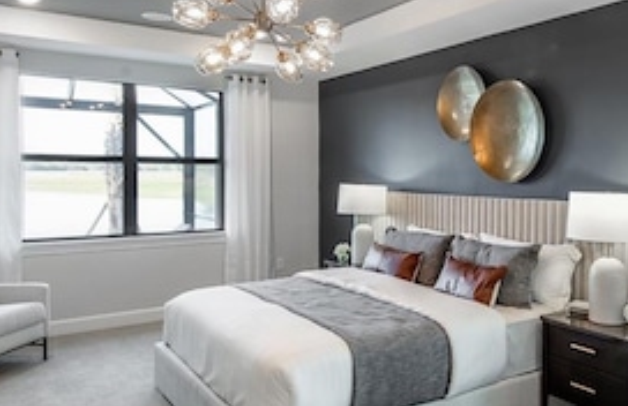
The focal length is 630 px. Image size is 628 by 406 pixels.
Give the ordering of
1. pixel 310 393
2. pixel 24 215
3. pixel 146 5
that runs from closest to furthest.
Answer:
pixel 310 393
pixel 146 5
pixel 24 215

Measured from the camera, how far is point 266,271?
675 cm

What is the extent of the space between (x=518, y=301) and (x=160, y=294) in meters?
3.90

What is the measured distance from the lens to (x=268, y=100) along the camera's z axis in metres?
6.71

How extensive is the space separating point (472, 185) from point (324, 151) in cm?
245

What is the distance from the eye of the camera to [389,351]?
3.04m

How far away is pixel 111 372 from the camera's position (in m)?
4.93

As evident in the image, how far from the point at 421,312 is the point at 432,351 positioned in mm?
343

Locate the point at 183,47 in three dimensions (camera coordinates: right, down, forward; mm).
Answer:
(-1084, -1386, 5941)

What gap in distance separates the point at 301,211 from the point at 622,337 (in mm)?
4470

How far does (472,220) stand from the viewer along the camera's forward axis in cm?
478

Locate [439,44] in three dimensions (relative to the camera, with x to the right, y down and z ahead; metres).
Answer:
(1.06, -1.30, 5.06)

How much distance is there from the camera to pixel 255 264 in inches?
261

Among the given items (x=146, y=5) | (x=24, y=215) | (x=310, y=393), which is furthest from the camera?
(x=24, y=215)

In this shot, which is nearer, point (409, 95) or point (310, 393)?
point (310, 393)

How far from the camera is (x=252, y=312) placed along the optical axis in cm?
364

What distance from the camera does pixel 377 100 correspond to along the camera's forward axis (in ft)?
20.0

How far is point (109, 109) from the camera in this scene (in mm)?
6424

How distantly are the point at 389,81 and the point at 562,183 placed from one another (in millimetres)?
2321

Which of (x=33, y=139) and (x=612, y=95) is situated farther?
(x=33, y=139)

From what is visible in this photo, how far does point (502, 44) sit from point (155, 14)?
2.76m

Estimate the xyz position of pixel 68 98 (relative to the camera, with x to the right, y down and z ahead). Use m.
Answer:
(-2.14, -0.96, 6.30)
